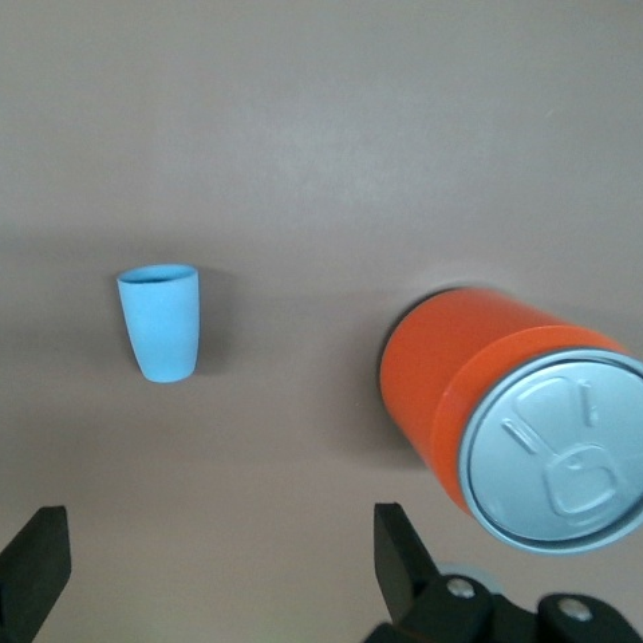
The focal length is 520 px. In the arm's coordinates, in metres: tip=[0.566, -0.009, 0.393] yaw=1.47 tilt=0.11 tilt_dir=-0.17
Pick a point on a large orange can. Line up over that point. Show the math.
Large orange can: at (493, 415)
Going straight down, the gripper lands at: (245, 296)
Error right in the picture ≈ 0.179 m
Error up in the picture ≈ -0.052 m
Picture right, in the arm's axes = (cos(yaw), sin(yaw)) = (cos(1.47), sin(1.47)) = (0.101, 0.995)
Picture up, in the arm's axes = (-sin(yaw), cos(yaw)) = (-0.995, 0.101)
Move = error right × picture right + error up × picture up = 0.179 × (0.101, 0.995) + (-0.052) × (-0.995, 0.101) = (0.070, 0.173) m
Target = tip + move = (0.566, -0.009) + (0.070, 0.173) = (0.636, 0.164) m
Distance to move = √(0.070² + 0.173²) = 0.187 m
Lined up before moving (within 0.02 m)? 0.187 ≥ 0.02, so no
